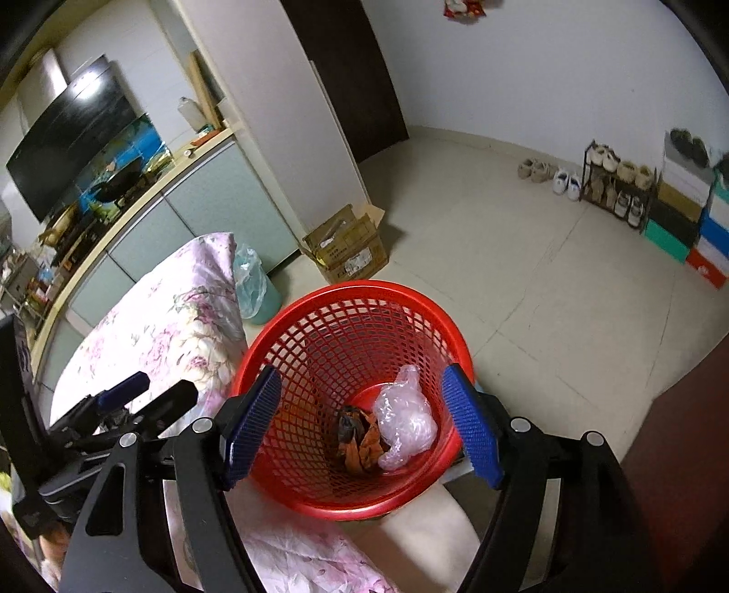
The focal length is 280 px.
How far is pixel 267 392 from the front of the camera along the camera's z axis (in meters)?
0.100

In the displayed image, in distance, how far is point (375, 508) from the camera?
141 mm

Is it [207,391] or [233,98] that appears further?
[233,98]

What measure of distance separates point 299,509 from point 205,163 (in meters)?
1.197

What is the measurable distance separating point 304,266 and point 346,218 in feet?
1.191

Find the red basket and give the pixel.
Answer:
(351, 497)

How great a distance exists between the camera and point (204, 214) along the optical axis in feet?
3.385

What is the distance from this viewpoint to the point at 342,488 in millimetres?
228

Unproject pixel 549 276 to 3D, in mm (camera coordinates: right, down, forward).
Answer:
(720, -91, 898)

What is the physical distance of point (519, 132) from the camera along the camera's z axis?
4.284ft

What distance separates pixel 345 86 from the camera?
5.140 ft

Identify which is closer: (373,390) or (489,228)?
(373,390)

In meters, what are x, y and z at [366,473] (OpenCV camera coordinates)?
(0.005, 0.198, 0.277)

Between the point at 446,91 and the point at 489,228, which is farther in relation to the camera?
the point at 446,91

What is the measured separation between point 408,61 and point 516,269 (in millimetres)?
1680

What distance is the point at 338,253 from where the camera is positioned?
104.6 cm

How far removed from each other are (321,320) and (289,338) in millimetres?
39

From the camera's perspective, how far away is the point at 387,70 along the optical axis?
63.92 inches
